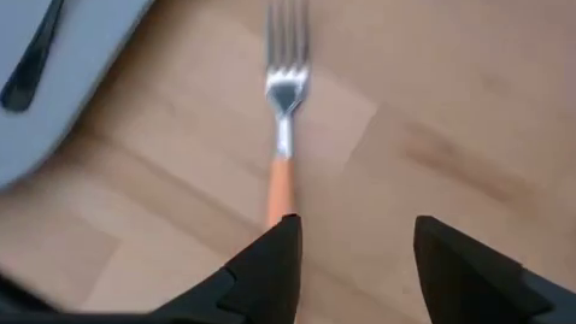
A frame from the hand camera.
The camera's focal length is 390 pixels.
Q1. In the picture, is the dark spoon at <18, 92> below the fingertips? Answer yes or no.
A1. No

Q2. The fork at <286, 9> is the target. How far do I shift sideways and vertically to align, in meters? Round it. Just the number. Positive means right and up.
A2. [-0.03, 0.06]

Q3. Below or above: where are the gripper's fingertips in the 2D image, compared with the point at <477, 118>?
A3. Below

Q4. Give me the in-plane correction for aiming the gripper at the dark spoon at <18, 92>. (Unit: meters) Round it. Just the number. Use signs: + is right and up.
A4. [-0.19, 0.02]

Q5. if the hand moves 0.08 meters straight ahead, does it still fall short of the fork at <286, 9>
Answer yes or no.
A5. Yes

